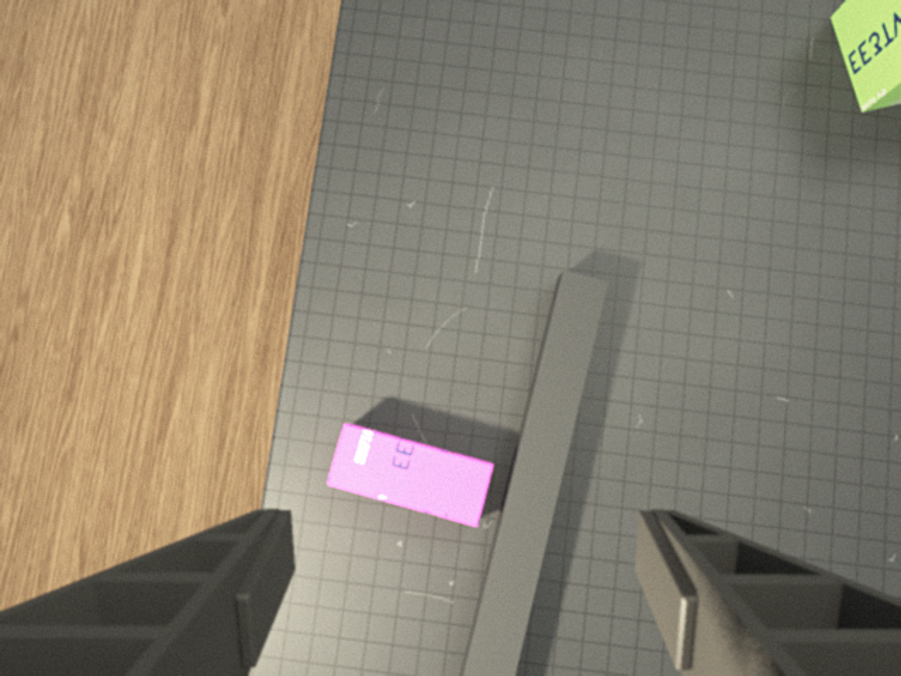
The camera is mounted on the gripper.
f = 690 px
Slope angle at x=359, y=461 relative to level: 0°
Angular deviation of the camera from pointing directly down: 8°
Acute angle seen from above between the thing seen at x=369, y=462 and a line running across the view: 15°
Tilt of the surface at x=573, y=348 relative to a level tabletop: 0°
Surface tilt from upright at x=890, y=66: 0°
